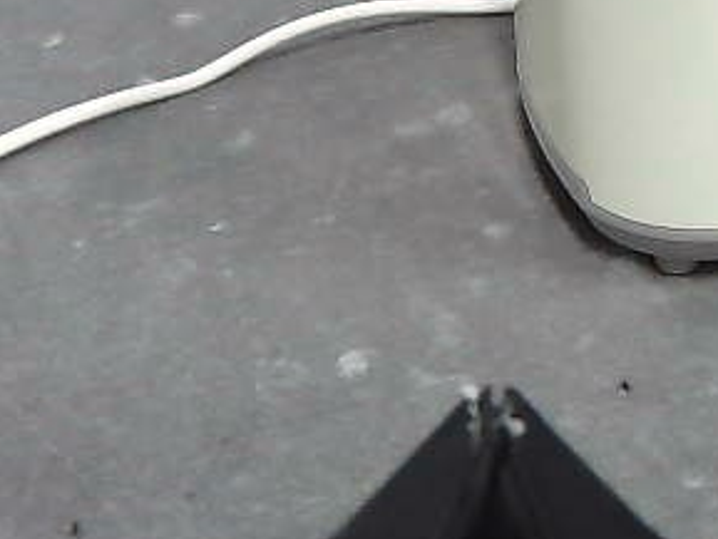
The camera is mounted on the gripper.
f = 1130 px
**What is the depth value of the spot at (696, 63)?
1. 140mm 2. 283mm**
2

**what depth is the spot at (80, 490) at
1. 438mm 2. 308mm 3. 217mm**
2

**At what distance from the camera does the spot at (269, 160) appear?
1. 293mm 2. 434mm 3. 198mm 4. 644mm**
2

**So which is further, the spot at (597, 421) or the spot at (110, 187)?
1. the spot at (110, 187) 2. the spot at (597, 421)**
1

